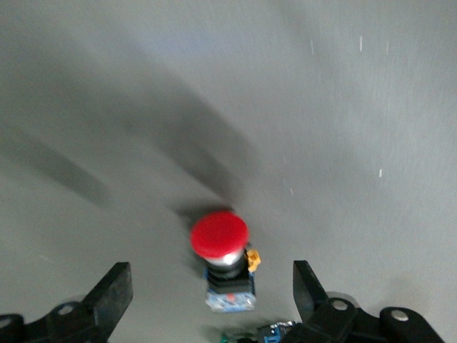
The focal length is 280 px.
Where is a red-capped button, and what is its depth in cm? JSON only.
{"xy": [219, 234], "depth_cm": 18.1}
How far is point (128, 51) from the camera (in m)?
0.146
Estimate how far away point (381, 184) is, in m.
0.188
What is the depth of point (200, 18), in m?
0.138
